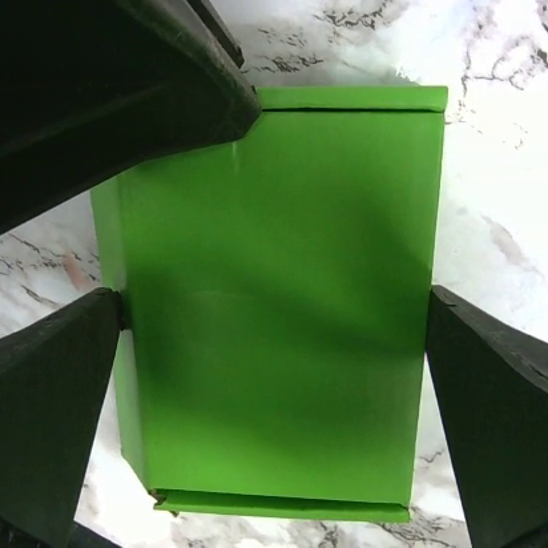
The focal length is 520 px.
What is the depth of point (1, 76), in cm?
7.2
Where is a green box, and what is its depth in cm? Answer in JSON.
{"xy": [266, 256], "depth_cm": 13.8}
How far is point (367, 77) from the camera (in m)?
0.146
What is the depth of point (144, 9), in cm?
6.4
